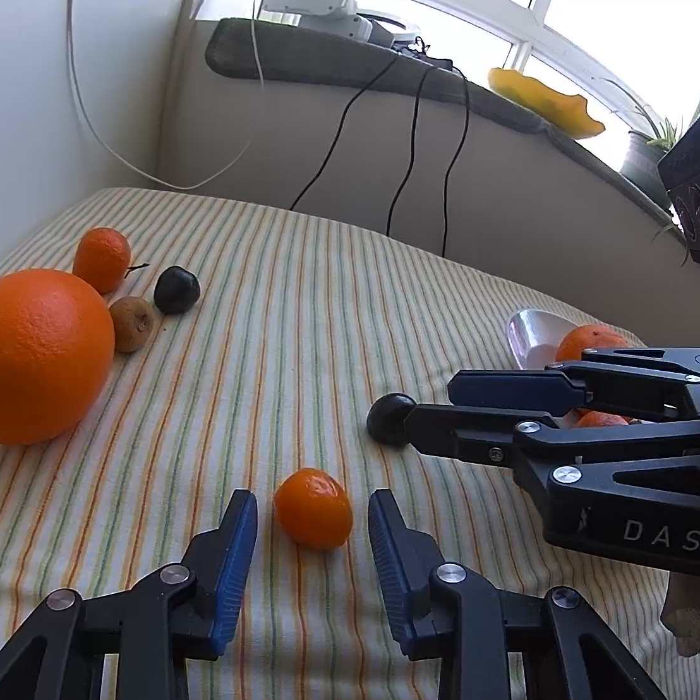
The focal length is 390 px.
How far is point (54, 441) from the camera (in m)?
0.130
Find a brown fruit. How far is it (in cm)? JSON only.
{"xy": [134, 323], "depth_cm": 16.4}
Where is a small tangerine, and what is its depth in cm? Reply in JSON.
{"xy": [313, 508], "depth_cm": 12.2}
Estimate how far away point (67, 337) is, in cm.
10.9
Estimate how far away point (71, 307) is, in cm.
11.3
